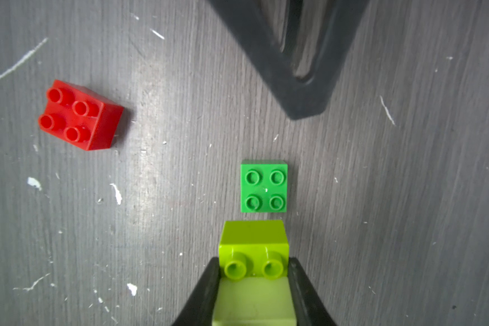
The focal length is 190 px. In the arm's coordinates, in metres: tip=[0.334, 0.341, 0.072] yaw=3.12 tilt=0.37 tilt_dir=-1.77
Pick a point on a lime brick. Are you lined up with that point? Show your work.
Lime brick: pixel (254, 302)
Where the gripper would land: (262, 266)
Offset right in the picture ≈ -0.005 m
Offset up in the picture ≈ 0.000 m
Picture right, in the arm's axes = (cos(yaw), sin(yaw)) = (cos(3.12), sin(3.12)) = (-1.000, 0.022)
Picture up, in the arm's axes = (-sin(yaw), cos(yaw)) = (-0.022, -1.000)
Move = offset right × picture right + offset up × picture up = -0.005 × (-1.000, 0.022) + 0.000 × (-0.022, -1.000) = (0.005, 0.000) m
Goal = tip + move = (0.334, 0.341) + (0.005, 0.000) = (0.339, 0.341) m
Length of the move = √(0.005² + 0.000²) = 0.005 m
Lined up (within 0.02 m)? 0.005 < 0.02, so yes
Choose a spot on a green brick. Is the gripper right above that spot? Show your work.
Green brick: pixel (264, 175)
Where the gripper would land: (262, 266)
Offset right in the picture ≈ 0.002 m
Offset up in the picture ≈ 0.038 m
Picture right, in the arm's axes = (cos(yaw), sin(yaw)) = (cos(3.12), sin(3.12)) = (-1.000, 0.022)
Picture up, in the arm's axes = (-sin(yaw), cos(yaw)) = (-0.022, -1.000)
Move = offset right × picture right + offset up × picture up = 0.002 × (-1.000, 0.022) + 0.038 × (-0.022, -1.000) = (-0.003, -0.038) m
Goal = tip + move = (0.334, 0.341) + (-0.003, -0.038) = (0.331, 0.303) m
Length of the move = √((-0.003)² + (-0.038)²) = 0.038 m
Lined up (within 0.02 m)? 0.038 ≥ 0.02, so no
